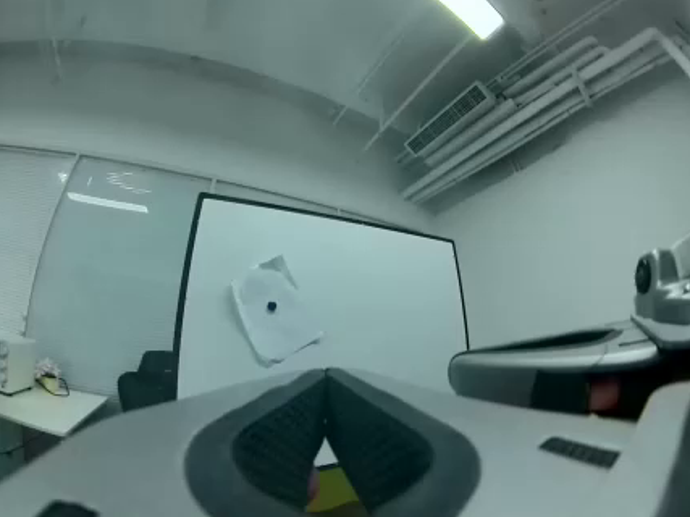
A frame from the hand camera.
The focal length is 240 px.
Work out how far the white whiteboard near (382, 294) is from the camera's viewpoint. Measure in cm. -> 91.6 centimetres
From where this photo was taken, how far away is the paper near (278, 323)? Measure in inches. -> 28.8 inches
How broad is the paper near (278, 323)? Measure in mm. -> 202 millimetres
